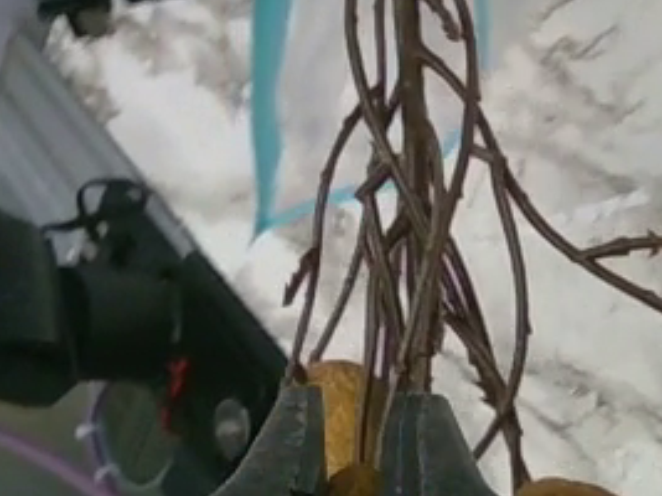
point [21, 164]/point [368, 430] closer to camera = point [368, 430]
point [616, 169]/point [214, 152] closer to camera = point [616, 169]
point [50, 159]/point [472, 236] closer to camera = point [472, 236]
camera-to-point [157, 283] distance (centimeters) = 58.4
